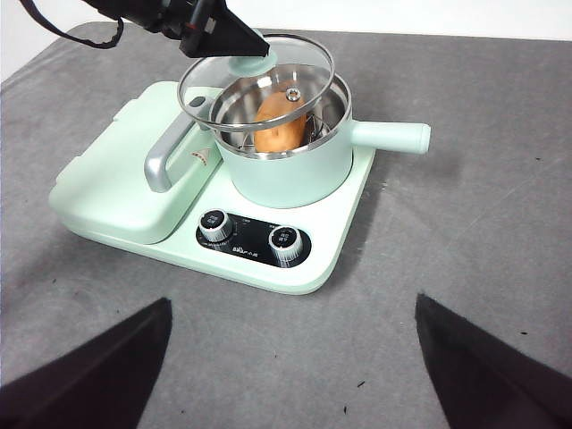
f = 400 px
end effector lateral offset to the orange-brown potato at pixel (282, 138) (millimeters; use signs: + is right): -11
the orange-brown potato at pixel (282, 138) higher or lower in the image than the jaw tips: higher
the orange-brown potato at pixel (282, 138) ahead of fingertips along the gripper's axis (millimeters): 321
